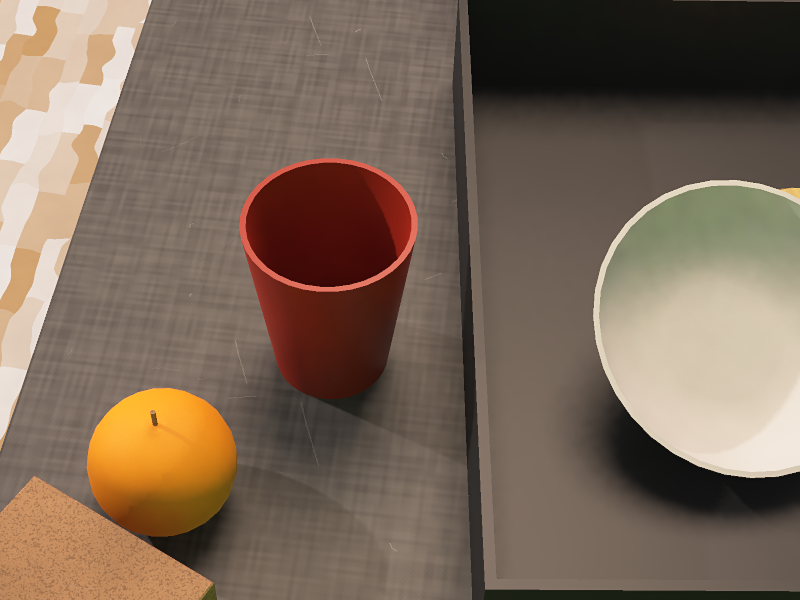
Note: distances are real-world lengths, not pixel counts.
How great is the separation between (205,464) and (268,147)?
0.272 metres

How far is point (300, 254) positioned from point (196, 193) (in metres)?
0.123

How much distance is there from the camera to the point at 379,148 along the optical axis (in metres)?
0.910

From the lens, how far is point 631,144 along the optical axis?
912mm

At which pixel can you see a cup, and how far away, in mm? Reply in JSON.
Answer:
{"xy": [329, 247], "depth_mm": 792}

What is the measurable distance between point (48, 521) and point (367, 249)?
0.227 m

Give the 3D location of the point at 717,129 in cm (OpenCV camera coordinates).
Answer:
(19.9, -10.7, 92.2)

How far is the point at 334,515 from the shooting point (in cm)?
74.7

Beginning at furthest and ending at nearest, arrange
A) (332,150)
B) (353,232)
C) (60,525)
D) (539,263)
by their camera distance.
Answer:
(332,150), (539,263), (353,232), (60,525)

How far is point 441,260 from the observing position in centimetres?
85.4

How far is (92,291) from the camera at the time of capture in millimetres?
834

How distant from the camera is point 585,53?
0.921 metres

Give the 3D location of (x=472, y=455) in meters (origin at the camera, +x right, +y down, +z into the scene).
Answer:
(0.036, 0.077, 0.727)

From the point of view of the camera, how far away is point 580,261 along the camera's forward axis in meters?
0.852

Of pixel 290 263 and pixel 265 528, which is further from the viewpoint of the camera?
pixel 290 263

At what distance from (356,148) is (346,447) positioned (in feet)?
0.720

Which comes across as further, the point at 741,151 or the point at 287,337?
the point at 741,151

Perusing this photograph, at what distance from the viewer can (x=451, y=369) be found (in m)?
0.805
